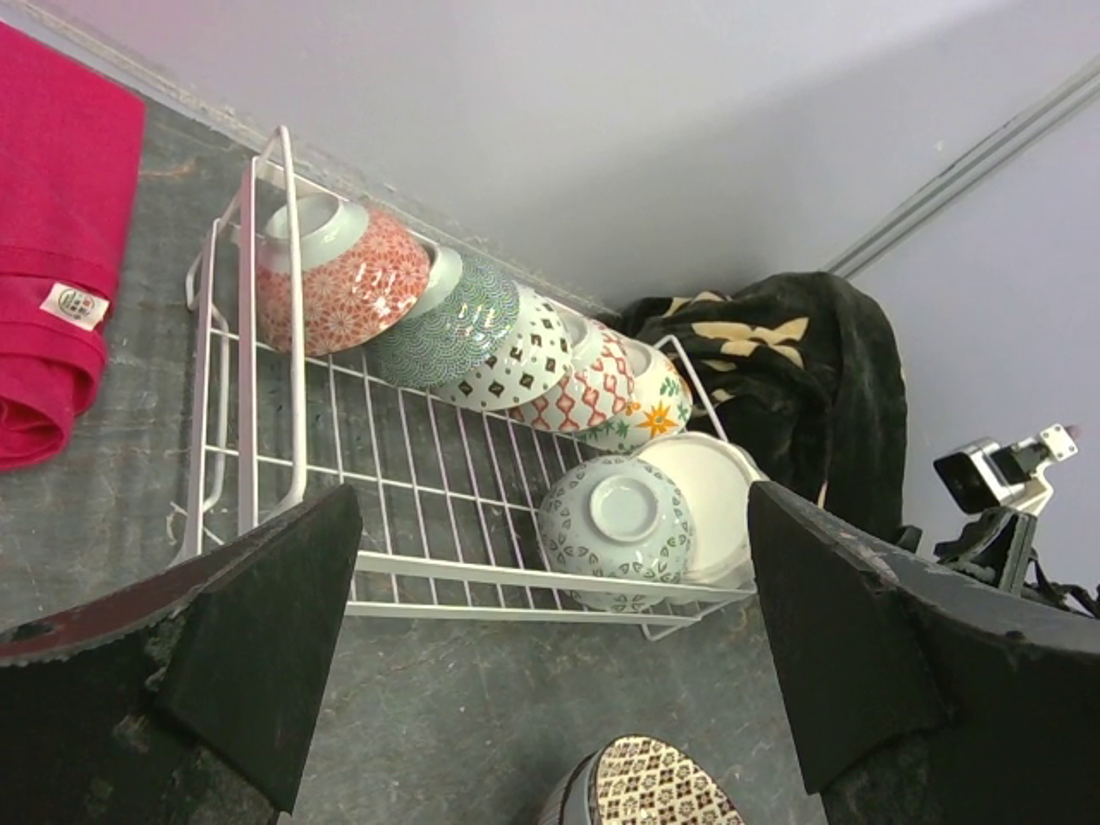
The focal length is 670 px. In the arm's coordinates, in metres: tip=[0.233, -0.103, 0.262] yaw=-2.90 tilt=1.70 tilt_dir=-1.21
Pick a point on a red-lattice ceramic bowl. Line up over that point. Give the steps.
Red-lattice ceramic bowl: at (365, 267)
Where the gripper would land: (138, 814)
Gap right in the image: about -0.031 m (as if seen from straight overhead; perspective puts the point's pixel right of the landing spot)
Gap up in the image: about 0.241 m
Image right, in the arm's axes = (cos(yaw), sin(yaw)) = (cos(-2.90), sin(-2.90)) = (-0.971, -0.239)
Image up, in the arm's axes = (-sin(yaw), cos(yaw)) = (0.239, -0.971)
Move = gap right * image right + gap up * image up = -0.031 * (-0.971, -0.239) + 0.241 * (0.239, -0.971) = (0.088, -0.227) m
Target = tip + move = (0.233, -0.103) + (0.088, -0.227) = (0.321, -0.330) m
Length of the move = sqrt(0.088^2 + (-0.227)^2) = 0.243 m
Already lined up (within 0.02 m)? 0.243 >= 0.02, so no
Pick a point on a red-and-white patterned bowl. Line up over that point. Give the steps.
Red-and-white patterned bowl: at (593, 394)
Where the gripper would land: (138, 814)
Gap right in the image: about 0.169 m
Gap up in the image: about 0.306 m
Image right, in the arm's axes = (cos(yaw), sin(yaw)) = (cos(-2.90), sin(-2.90)) = (-0.971, -0.239)
Image up, in the arm's axes = (-sin(yaw), cos(yaw)) = (0.239, -0.971)
Move = gap right * image right + gap up * image up = 0.169 * (-0.971, -0.239) + 0.306 * (0.239, -0.971) = (-0.091, -0.338) m
Target = tip + move = (0.233, -0.103) + (-0.091, -0.338) = (0.142, -0.441) m
Length of the move = sqrt((-0.091)^2 + (-0.338)^2) = 0.350 m
Already lined up (within 0.02 m)? 0.350 >= 0.02, so no
